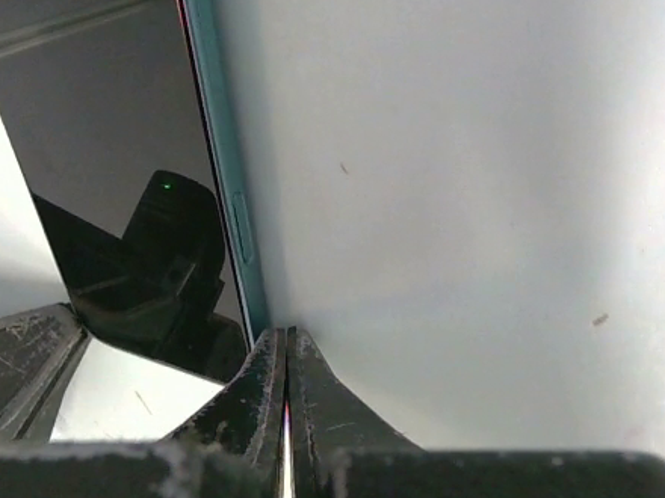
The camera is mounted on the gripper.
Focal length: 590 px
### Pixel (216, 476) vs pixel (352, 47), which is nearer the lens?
pixel (216, 476)

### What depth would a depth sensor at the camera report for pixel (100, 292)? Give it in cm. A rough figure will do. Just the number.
19

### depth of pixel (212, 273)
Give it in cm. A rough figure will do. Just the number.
15

